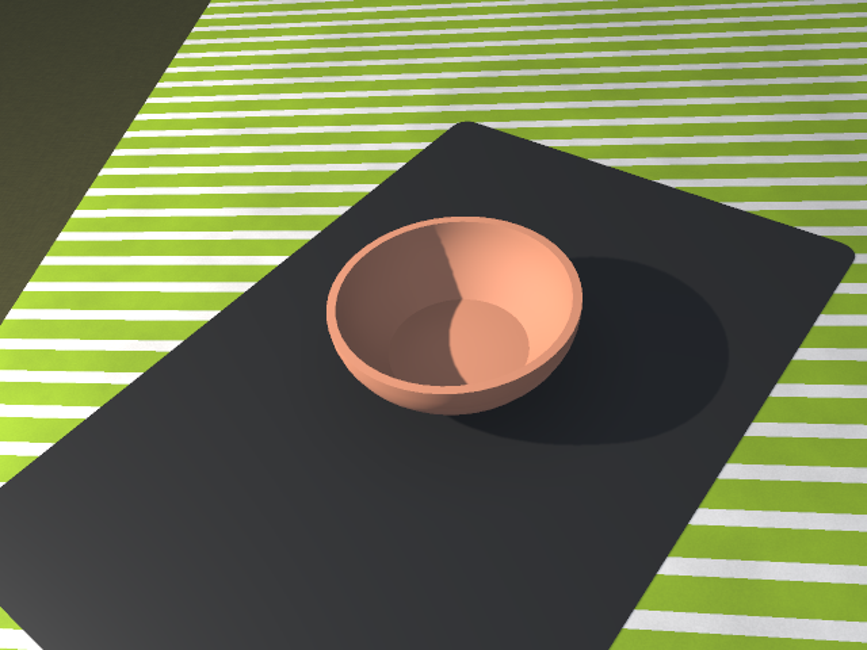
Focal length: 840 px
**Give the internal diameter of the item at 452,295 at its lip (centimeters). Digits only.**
10

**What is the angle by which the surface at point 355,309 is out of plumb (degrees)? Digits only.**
26

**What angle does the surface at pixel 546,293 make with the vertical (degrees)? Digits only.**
32

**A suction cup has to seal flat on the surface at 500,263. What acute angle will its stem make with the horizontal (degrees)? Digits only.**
32

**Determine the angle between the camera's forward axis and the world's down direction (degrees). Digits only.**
45

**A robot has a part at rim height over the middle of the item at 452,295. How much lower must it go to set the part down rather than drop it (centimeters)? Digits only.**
3

